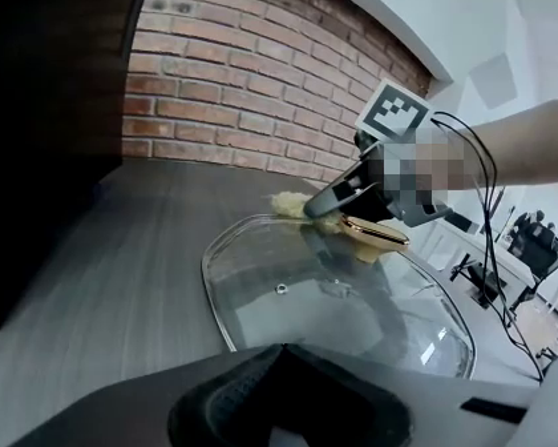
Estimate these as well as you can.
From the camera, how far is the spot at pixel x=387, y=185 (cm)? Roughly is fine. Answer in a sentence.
The spot at pixel x=387, y=185 sits 20 cm from the camera.
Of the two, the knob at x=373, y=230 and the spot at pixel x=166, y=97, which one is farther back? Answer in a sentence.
Of the knob at x=373, y=230 and the spot at pixel x=166, y=97, the one sitting further away is the spot at pixel x=166, y=97.
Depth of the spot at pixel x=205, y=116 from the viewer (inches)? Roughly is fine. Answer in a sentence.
In this image, the depth of the spot at pixel x=205, y=116 is roughly 21 in.
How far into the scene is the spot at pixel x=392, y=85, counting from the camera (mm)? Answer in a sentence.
The distance between the lens and the spot at pixel x=392, y=85 is 176 mm.
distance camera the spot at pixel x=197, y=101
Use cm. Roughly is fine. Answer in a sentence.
The camera is separated from the spot at pixel x=197, y=101 by 52 cm.
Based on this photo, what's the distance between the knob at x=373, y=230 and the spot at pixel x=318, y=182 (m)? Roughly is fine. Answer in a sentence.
The distance of the knob at x=373, y=230 from the spot at pixel x=318, y=182 is about 0.66 m.
